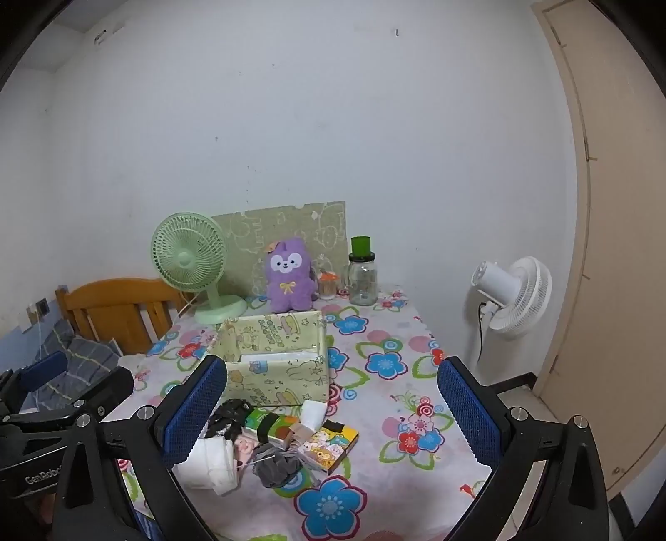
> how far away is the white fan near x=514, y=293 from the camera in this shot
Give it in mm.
Approximately 651 mm.
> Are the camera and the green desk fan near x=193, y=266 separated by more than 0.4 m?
Yep.
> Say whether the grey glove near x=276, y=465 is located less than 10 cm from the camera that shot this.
Nope.
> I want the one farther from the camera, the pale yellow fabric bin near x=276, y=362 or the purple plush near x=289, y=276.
The purple plush.
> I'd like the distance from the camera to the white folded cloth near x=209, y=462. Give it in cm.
Approximately 23.9 cm.
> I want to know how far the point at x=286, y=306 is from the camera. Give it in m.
Approximately 0.704 m.
